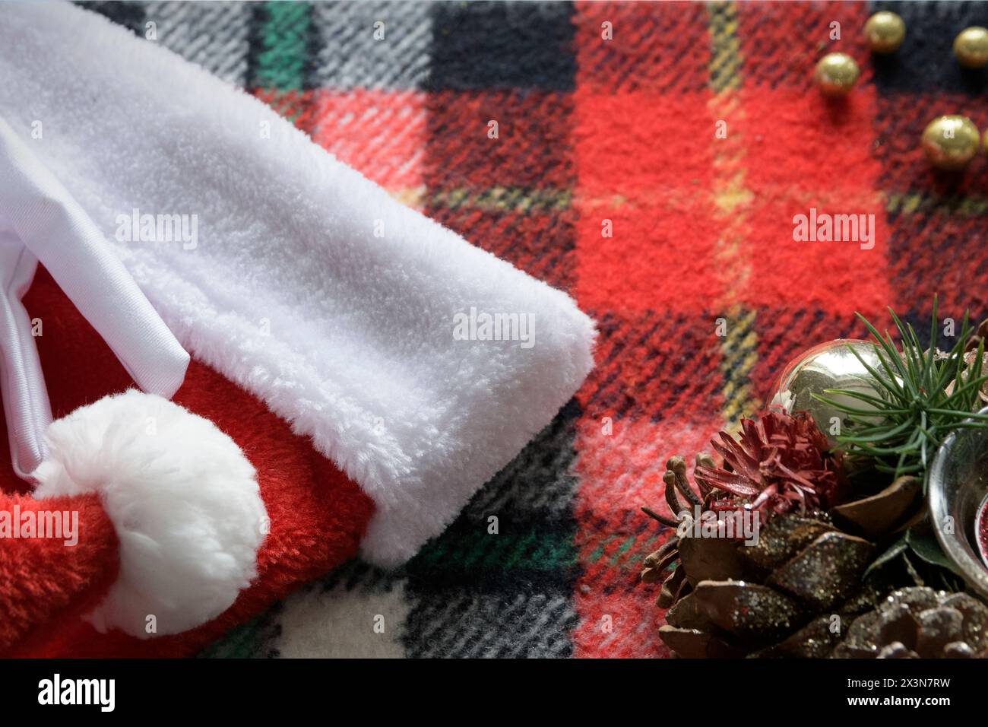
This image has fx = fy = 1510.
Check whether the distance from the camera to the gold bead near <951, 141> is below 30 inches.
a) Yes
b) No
a
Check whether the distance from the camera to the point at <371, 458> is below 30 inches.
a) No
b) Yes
b
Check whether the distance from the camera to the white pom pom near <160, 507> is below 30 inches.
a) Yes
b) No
a
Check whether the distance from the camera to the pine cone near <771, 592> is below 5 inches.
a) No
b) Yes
a
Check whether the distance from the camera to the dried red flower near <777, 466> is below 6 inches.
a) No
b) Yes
a
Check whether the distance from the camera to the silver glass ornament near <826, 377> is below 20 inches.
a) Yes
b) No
a
